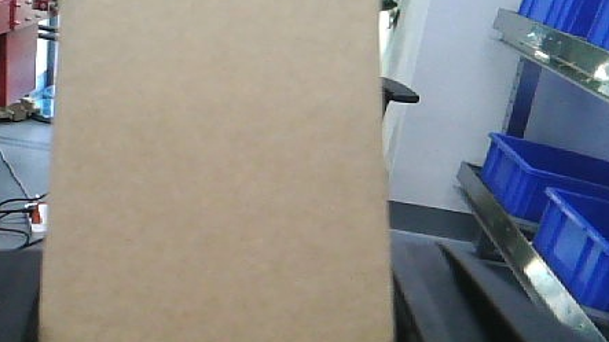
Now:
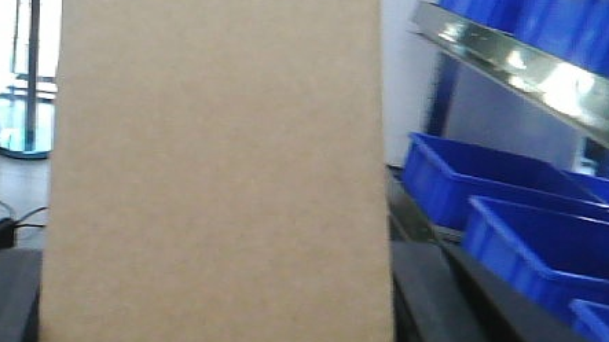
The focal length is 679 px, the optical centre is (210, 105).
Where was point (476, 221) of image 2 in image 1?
[551, 211]
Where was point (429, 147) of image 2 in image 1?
[508, 146]
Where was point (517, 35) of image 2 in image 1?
[590, 39]
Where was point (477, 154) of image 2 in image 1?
[554, 154]
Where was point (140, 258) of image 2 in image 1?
moved
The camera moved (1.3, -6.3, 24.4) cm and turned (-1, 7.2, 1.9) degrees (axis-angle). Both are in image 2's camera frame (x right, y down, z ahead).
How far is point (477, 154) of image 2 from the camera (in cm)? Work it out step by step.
In image 1: (554, 154)
Lens distortion: small
With the camera's turn undone = (554, 154) rotated by (1, -7.2, -1.9) degrees = (454, 130)
Parallax in y = 130 - 154 = -24 px
Pixels from centre = 130 - 105 = 25 px
Depth = (focal length × move down - pixels from centre × move ahead) / parallax = (679 × (-6.3) - 25 × 24.4) / (-24) = (-4277.7 - 610) / (-24) = -4887.7 / (-24) = 203.7 cm
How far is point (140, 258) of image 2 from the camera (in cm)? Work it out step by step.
In image 1: it moved, so can't triangulate
Estimated depth ≈ 8.7 cm
